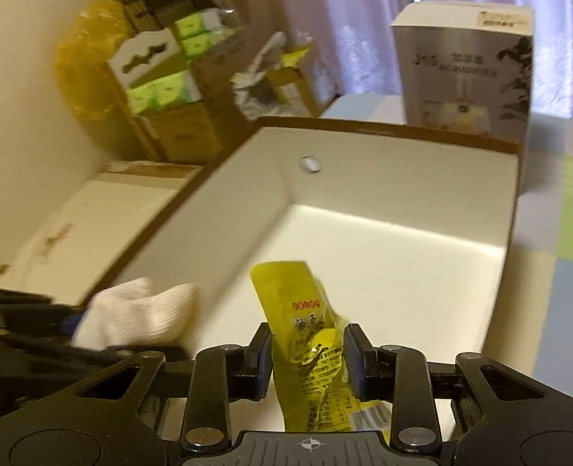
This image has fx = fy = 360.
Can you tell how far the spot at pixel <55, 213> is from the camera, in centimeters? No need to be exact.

Roughly 133 cm from the viewpoint.

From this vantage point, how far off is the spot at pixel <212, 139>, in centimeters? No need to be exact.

105 cm from the camera.

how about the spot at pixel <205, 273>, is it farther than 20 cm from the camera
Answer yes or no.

yes

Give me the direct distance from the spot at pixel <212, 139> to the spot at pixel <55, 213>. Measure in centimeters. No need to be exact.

Roughly 84 cm in a straight line.

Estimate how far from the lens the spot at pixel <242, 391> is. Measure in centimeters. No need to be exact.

Its depth is about 9 cm.

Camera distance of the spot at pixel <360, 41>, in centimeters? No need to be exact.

Maybe 133 cm.

